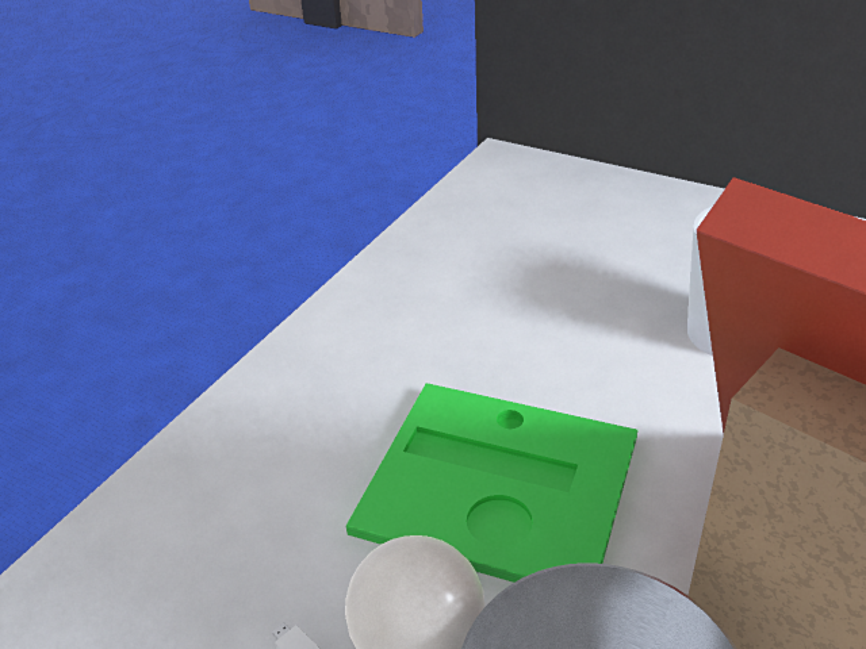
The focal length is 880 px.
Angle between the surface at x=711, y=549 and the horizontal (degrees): 90
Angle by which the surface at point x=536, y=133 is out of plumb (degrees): 0
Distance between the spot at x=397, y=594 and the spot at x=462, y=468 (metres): 0.14
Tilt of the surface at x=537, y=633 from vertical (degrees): 29
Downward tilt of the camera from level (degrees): 38
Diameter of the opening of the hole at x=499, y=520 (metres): 0.04
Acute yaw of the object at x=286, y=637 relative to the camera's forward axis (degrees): 42
